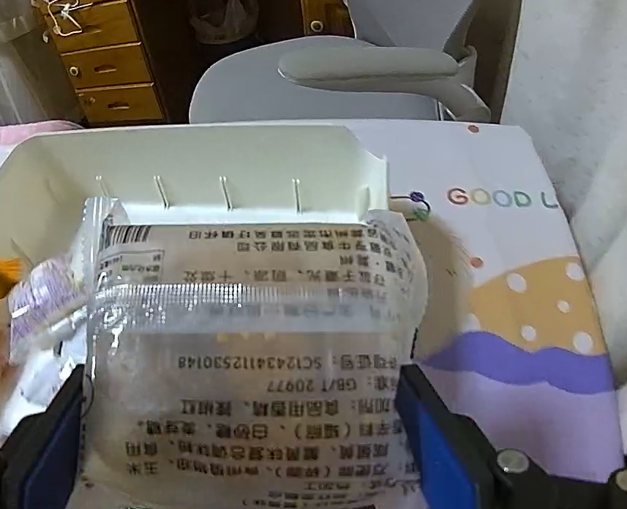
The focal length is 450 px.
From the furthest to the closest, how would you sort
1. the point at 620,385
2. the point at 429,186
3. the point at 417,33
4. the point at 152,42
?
the point at 152,42 → the point at 417,33 → the point at 429,186 → the point at 620,385

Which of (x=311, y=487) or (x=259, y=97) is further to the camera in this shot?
(x=259, y=97)

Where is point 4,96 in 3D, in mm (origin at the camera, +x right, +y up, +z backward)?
(-1035, 547, -1189)

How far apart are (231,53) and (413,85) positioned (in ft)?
3.848

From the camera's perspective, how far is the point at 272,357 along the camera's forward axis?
96 millimetres

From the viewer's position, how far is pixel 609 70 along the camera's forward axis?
32.6cm

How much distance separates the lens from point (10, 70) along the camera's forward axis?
3.653 feet

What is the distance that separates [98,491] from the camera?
0.289 feet

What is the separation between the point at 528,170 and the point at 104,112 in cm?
141.0

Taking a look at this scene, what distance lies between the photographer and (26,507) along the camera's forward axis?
5.6 centimetres

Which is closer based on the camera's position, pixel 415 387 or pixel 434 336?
pixel 415 387

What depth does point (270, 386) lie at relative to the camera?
0.093 metres

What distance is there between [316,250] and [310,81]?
406 mm

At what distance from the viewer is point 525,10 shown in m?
0.419

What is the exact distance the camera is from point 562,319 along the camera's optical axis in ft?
0.981

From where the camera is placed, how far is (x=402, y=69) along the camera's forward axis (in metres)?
0.484

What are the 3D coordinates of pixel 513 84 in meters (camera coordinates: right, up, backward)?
(0.261, 0.211, -0.501)

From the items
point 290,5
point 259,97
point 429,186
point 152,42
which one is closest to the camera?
point 429,186

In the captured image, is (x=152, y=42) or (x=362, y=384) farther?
(x=152, y=42)

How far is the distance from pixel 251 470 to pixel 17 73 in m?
1.534

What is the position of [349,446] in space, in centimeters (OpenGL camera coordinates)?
(0.9, -4.1, -9.1)

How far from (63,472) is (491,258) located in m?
0.327

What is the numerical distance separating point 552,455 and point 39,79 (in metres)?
1.621
